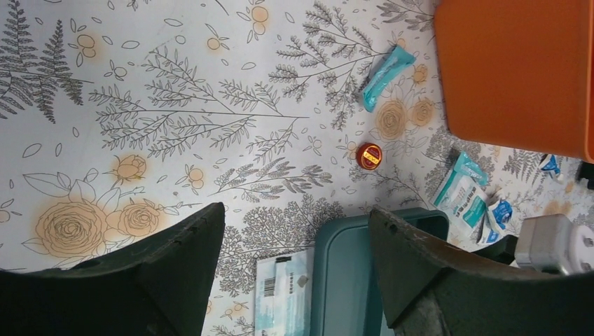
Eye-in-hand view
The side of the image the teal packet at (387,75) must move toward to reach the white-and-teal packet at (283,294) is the left.
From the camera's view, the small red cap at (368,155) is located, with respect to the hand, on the right.
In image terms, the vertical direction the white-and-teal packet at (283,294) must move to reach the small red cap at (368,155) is up.
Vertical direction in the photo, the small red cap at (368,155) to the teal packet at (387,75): up.
